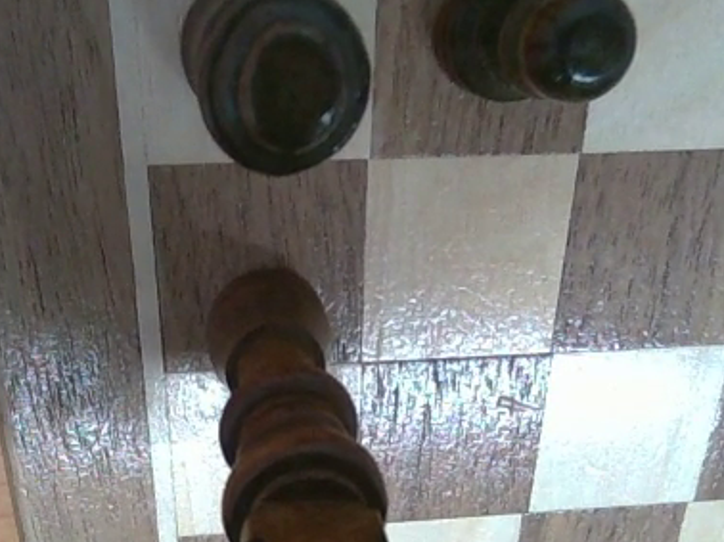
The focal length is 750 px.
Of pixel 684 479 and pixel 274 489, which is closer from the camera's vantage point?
pixel 274 489

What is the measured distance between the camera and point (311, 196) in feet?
0.342

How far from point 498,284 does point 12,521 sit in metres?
0.104

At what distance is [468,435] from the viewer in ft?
0.400

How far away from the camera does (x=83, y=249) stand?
0.100 metres

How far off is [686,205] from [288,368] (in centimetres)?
6.5

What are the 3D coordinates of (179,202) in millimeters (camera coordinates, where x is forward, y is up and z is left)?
(101, 9, 25)

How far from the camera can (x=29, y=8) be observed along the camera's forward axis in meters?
0.090

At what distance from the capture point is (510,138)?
4.21 inches

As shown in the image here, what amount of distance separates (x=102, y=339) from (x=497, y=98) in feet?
0.205

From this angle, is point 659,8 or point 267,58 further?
point 659,8

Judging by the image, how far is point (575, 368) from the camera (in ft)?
0.398

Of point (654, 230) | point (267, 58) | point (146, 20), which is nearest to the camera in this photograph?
point (267, 58)

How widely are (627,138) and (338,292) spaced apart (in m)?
0.045

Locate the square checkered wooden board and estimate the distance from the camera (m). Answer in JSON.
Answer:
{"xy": [50, 326], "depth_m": 0.103}

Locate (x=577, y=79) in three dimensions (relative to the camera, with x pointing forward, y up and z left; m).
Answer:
(0.078, 0.018, -0.021)

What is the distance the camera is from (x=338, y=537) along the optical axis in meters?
0.061

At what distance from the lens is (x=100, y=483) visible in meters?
0.113
